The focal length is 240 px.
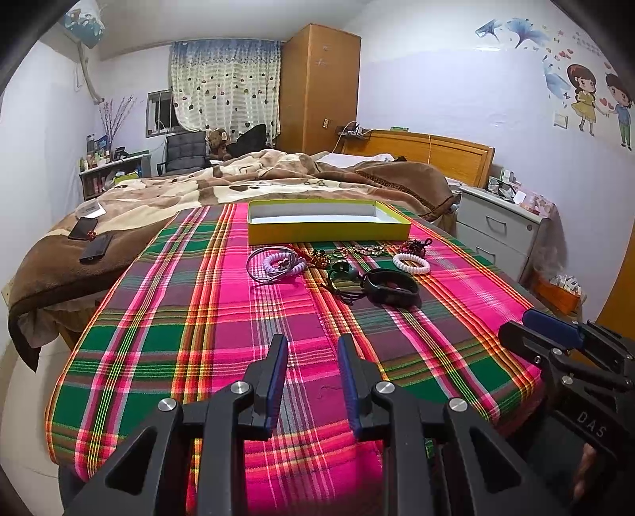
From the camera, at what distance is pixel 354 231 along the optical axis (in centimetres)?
38.5

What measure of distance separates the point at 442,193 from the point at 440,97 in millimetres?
978

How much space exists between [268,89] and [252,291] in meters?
2.896

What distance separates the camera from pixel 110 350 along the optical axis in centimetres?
15.3

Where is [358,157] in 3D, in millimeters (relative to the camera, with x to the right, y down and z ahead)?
(341, -922, 1699)

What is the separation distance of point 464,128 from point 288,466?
69.37 inches

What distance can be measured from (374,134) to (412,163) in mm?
1019

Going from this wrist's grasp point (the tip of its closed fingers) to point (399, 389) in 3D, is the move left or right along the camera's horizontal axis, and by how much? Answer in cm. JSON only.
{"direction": "right", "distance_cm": 3.0}

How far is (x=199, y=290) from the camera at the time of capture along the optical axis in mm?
249

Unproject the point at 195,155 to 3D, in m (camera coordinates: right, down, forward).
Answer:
(-1.261, -1.291, 2.123)

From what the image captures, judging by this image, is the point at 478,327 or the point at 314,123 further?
the point at 314,123

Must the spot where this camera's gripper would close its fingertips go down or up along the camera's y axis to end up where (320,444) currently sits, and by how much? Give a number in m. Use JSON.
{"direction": "down", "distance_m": 0.065}

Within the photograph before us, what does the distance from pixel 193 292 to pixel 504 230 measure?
1056mm

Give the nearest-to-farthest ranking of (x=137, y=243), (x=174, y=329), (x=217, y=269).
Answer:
(x=174, y=329) → (x=217, y=269) → (x=137, y=243)

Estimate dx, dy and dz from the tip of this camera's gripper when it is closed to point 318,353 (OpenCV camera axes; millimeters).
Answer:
(3, 26, 56)

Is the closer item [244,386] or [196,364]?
[244,386]

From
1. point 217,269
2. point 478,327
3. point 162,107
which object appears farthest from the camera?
point 162,107

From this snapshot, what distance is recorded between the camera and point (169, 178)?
134.1cm

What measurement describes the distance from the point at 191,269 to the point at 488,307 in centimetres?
38.2

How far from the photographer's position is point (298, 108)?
191.5 cm

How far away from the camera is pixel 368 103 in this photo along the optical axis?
1810 millimetres

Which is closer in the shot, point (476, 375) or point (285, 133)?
point (476, 375)

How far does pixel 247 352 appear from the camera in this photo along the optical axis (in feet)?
0.600

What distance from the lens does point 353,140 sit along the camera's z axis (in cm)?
201.6

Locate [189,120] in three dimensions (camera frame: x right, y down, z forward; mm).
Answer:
(-1330, -1668, 1951)

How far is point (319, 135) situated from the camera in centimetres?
199.1

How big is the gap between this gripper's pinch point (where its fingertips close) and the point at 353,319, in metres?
0.102
